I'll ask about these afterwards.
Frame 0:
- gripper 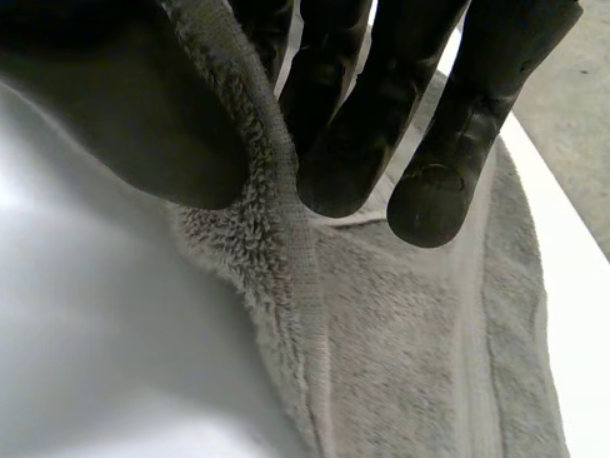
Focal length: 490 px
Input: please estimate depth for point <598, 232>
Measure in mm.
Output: 667 millimeters.
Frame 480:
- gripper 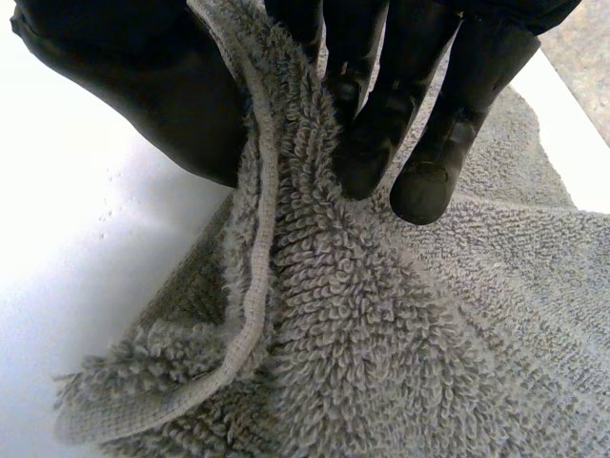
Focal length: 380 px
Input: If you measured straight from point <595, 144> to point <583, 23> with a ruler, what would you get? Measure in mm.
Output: 234 millimeters.
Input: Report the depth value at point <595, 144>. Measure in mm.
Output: 501 millimeters.
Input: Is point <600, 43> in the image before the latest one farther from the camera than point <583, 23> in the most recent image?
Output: Yes.
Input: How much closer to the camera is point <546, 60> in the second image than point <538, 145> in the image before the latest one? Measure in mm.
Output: 134 millimeters.
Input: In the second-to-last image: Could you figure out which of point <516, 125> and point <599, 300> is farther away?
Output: Point <516, 125>.
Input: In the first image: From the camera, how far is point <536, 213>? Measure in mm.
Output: 558 millimeters.
